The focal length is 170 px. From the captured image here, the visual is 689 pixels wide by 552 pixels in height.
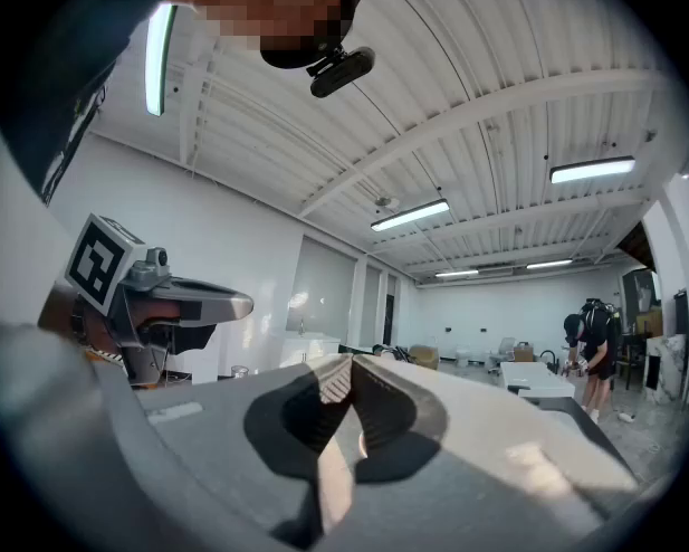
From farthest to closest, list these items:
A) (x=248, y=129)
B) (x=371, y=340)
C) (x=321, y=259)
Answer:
1. (x=371, y=340)
2. (x=321, y=259)
3. (x=248, y=129)

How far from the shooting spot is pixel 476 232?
294.7 centimetres

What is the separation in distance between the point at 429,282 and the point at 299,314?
4769mm

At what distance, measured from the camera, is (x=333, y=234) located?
3.505 m

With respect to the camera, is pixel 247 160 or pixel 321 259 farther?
pixel 321 259

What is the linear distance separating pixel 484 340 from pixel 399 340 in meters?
2.858

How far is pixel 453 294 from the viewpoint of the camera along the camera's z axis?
17.529 ft

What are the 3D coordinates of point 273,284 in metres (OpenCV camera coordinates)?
(-1.226, 0.146, 2.771)

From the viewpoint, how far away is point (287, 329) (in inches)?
117.94

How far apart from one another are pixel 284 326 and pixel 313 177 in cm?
249.7

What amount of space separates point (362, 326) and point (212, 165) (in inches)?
183.82

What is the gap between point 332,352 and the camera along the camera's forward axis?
2.801 metres

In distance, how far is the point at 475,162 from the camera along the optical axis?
1495 mm

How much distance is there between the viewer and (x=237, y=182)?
2221 millimetres

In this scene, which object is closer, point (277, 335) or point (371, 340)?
point (277, 335)

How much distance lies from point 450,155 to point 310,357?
11.024ft

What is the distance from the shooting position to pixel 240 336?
2.316m

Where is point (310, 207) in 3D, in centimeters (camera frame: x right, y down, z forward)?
(-55.6, -113.4, 263.9)

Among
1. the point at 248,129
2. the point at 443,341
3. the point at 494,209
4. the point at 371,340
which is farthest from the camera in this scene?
the point at 443,341

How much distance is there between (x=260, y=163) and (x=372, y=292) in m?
4.025

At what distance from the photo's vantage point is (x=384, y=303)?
16.074 ft

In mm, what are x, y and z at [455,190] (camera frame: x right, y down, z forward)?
(1608, -1244, 2029)

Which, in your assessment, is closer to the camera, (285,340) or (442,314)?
(285,340)
